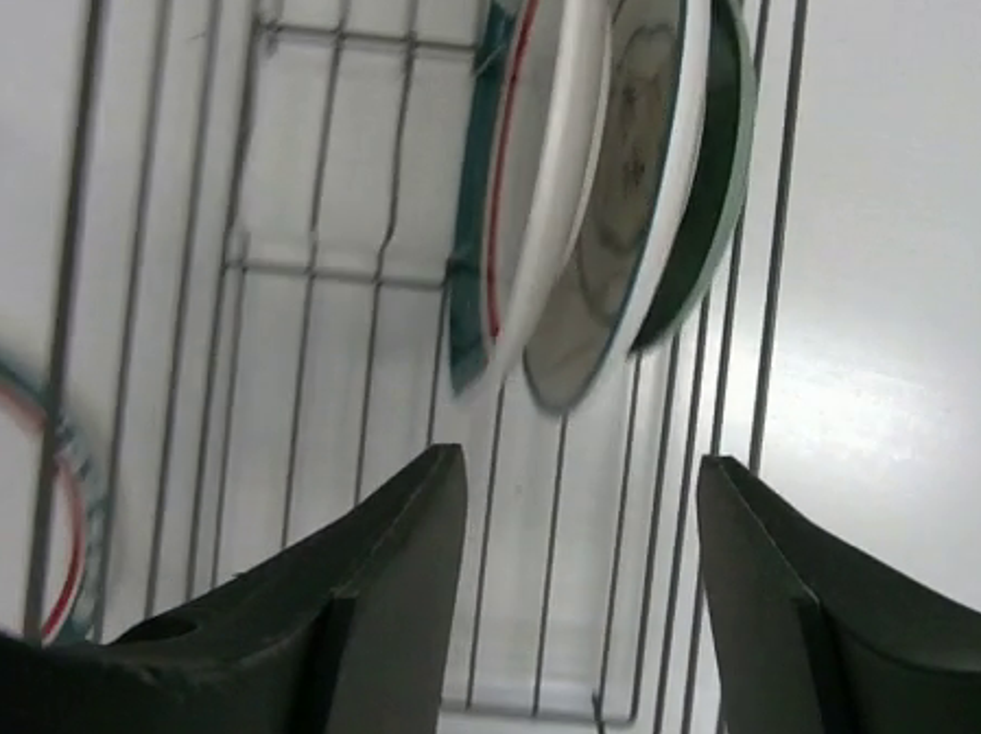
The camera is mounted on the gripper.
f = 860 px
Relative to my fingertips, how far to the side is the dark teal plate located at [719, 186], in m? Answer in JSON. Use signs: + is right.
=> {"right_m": 0.046}
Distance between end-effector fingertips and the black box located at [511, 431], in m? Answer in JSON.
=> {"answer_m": null}
